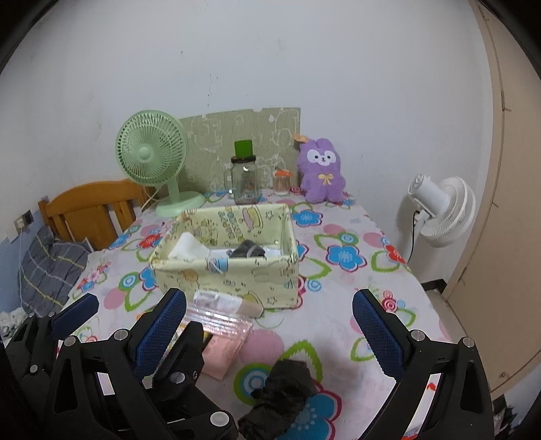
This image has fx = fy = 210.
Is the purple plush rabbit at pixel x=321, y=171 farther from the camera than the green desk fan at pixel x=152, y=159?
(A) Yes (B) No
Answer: (A) Yes
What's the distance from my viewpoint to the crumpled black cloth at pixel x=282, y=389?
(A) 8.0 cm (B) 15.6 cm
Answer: (B) 15.6 cm
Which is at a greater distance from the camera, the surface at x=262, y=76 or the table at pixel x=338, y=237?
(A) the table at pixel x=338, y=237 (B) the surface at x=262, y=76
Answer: (B) the surface at x=262, y=76
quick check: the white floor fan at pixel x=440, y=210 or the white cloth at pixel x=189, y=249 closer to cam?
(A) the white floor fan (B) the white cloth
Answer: (B) the white cloth
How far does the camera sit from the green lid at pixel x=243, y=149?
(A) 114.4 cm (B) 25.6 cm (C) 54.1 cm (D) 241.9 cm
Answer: (C) 54.1 cm
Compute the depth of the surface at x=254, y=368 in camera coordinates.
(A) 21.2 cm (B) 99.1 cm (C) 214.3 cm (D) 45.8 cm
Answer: (A) 21.2 cm
